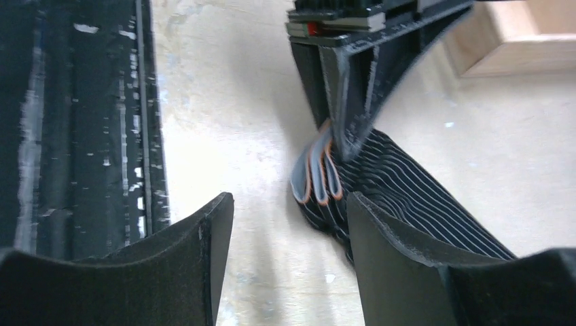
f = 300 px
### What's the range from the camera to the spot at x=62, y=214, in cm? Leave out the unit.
17.7

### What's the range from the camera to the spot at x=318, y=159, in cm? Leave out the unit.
19.6

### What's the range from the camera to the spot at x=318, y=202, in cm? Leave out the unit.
18.9

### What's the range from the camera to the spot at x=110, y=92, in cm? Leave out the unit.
20.6

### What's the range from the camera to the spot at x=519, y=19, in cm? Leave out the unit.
30.0

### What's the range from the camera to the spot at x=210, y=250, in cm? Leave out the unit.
10.6

